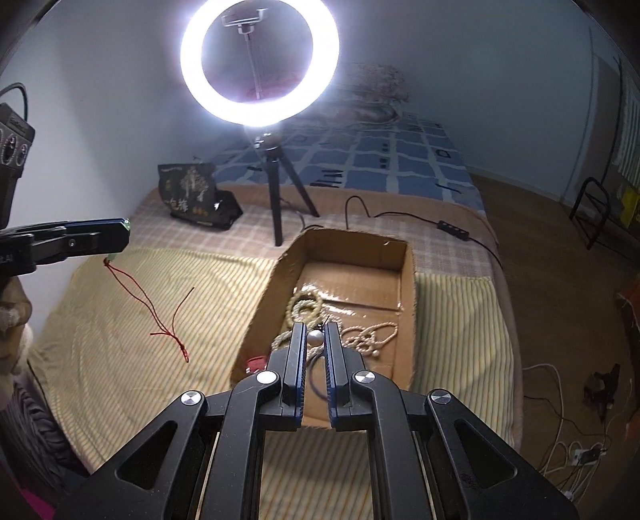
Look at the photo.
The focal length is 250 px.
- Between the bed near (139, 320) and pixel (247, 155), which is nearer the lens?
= bed near (139, 320)
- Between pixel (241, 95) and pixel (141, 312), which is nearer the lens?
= pixel (241, 95)
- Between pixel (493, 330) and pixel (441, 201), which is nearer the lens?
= pixel (493, 330)
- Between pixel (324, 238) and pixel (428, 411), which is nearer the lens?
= pixel (428, 411)
